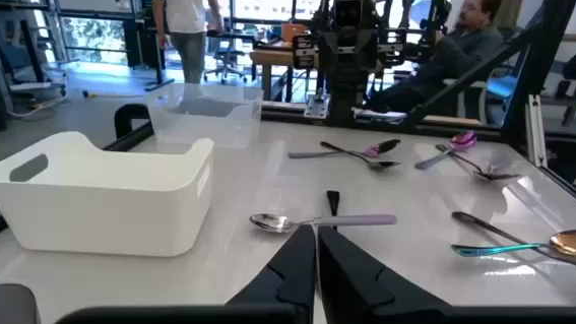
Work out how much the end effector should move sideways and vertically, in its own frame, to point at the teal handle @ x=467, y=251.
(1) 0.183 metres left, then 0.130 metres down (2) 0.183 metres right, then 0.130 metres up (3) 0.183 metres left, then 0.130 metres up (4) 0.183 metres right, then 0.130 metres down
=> 4
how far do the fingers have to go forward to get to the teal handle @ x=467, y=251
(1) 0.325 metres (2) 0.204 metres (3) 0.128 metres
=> 2
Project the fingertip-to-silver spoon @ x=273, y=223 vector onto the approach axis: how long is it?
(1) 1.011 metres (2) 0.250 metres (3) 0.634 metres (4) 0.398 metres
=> 2
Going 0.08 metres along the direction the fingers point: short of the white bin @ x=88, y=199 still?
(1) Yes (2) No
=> 1
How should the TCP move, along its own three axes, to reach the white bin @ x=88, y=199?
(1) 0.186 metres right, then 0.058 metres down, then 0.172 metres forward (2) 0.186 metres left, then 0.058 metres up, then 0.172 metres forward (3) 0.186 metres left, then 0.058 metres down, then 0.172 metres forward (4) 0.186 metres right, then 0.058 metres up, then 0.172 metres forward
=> 3
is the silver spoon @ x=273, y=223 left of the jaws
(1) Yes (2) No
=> 1
